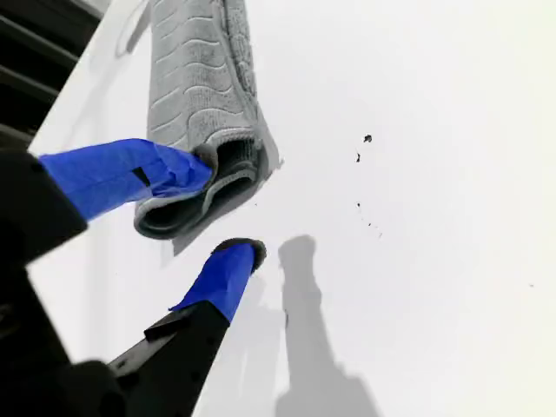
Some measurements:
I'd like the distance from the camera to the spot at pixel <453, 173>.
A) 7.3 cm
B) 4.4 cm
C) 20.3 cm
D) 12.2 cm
D
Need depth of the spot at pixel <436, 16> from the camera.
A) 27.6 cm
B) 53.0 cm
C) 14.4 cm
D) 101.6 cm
C
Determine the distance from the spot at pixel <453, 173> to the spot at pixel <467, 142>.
1.0 cm.
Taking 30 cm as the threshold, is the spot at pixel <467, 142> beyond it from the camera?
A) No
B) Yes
A
